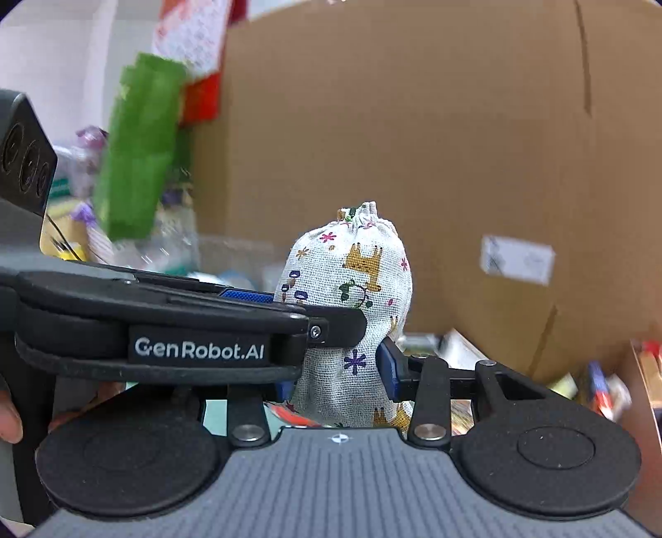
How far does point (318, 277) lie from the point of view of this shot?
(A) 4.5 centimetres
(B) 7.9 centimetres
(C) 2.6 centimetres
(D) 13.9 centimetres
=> D
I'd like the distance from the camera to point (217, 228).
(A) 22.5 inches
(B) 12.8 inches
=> A
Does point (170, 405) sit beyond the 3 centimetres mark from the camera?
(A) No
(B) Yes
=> B
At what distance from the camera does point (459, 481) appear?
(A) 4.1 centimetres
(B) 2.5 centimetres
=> A
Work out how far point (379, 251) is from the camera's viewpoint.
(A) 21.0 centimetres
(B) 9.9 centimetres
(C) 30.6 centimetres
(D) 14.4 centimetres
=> D
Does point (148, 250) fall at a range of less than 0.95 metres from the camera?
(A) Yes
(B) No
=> A
